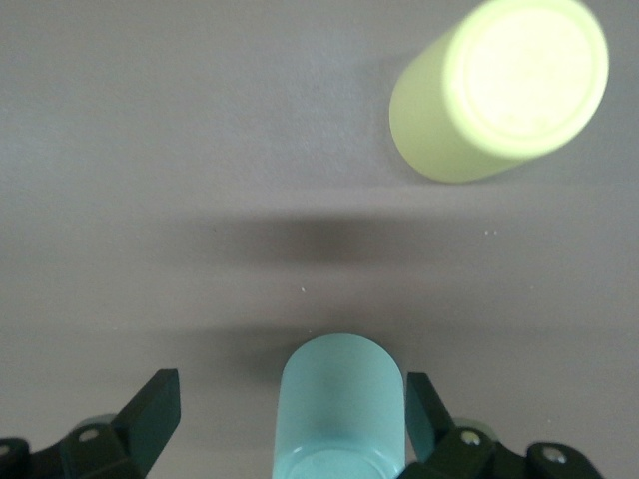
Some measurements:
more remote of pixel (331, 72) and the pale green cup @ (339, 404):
pixel (331, 72)
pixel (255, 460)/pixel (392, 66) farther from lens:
pixel (255, 460)
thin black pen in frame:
false
